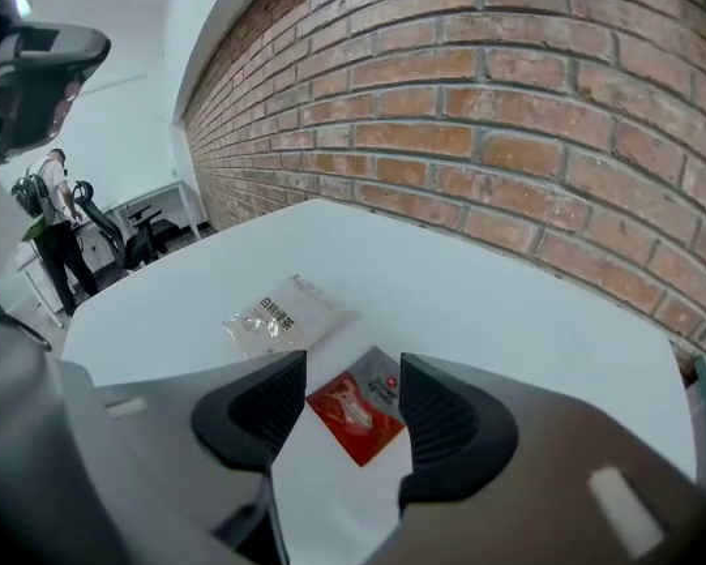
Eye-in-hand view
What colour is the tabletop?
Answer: The tabletop is white.
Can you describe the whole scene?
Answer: A gripper reaches over a white table where a pale packet with printed characters and a red and grey packet lie. A brick wall runs along the far side of the table. In the background on the left, a person with a backpack stands near desks and black office chairs.
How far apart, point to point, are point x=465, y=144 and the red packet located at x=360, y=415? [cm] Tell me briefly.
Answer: ~34.2 cm
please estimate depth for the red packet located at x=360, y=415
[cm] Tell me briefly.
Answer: Estimated at 12.6 cm.
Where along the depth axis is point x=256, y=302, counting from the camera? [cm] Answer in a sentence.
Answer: The depth is 20.2 cm.
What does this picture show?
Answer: It shows a gripper's two dark fingers over a table with two small packets on it, beside a brick wall.
